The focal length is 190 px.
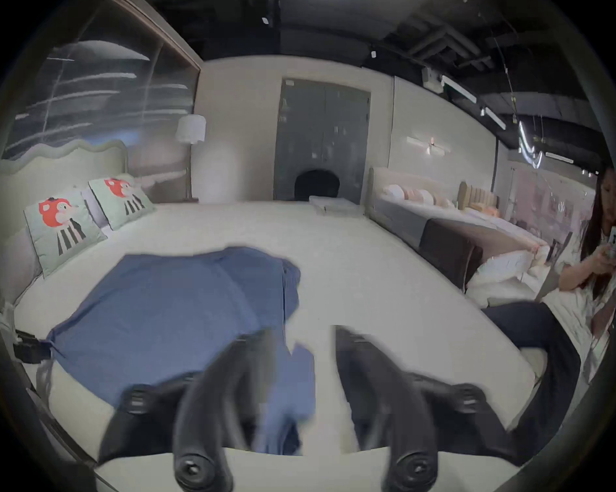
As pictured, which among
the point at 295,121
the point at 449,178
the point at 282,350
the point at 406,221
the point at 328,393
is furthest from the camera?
the point at 449,178

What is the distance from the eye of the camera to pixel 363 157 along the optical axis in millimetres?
2734

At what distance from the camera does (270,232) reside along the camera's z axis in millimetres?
723

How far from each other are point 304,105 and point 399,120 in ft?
5.38

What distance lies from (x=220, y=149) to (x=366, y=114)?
237.0 cm

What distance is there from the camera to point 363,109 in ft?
7.86

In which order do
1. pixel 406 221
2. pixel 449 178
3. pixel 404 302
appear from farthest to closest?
pixel 449 178, pixel 406 221, pixel 404 302

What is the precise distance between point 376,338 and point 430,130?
393.9cm

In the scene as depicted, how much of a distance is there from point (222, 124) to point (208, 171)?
0.78m

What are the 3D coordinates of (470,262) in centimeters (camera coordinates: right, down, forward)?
(125.1, 12.4, 107.1)

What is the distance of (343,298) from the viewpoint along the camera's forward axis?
38.3cm

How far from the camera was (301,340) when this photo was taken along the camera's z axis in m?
0.27

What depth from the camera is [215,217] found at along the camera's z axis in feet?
2.92

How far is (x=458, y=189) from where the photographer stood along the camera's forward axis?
307.1 cm

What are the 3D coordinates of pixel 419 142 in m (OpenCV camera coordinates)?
(2.042, -1.894, 2.655)

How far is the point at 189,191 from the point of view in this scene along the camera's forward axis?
8.048 ft

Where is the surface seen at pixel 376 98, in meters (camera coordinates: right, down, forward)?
(1.140, -2.476, 2.319)

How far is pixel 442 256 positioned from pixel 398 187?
60.40 inches

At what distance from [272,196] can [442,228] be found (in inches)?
92.05

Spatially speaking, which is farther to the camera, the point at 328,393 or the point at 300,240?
the point at 300,240

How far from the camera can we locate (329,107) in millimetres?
2353

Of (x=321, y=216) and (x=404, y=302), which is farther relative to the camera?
(x=321, y=216)

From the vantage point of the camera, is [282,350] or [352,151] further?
[352,151]
